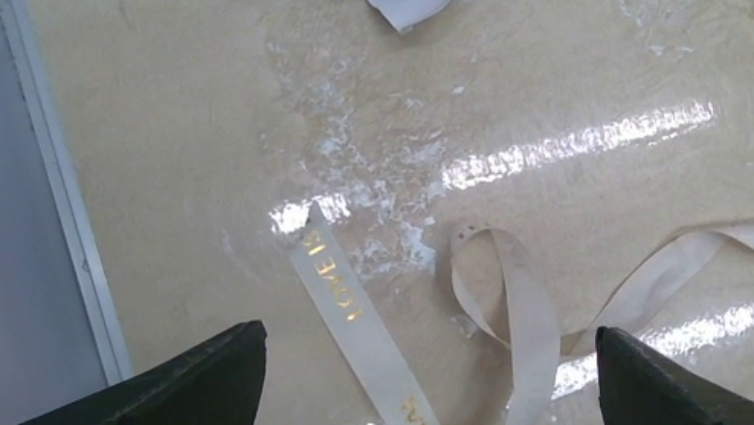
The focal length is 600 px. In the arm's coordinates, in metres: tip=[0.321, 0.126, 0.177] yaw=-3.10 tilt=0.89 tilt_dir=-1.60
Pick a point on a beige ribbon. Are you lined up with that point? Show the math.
Beige ribbon: at (362, 335)
Where the gripper would land if lowered straight down: (414, 302)
Gap right in the picture: about -0.027 m
Gap up in the picture: about -0.017 m
Picture right, in the arm's axes = (cos(yaw), sin(yaw)) = (cos(-3.10), sin(-3.10)) = (-0.999, -0.042)
Picture up, in the arm's axes = (-sin(yaw), cos(yaw)) = (0.042, -0.999)
Move = gap right * picture right + gap up * picture up = -0.027 * (-0.999, -0.042) + (-0.017) * (0.042, -0.999) = (0.026, 0.018) m
New position = tip + move = (0.321, 0.126) + (0.026, 0.018) = (0.347, 0.144) m
Length of the move = sqrt(0.026^2 + 0.018^2) = 0.032 m
Lined up (within 0.02 m)? 0.032 >= 0.02, so no
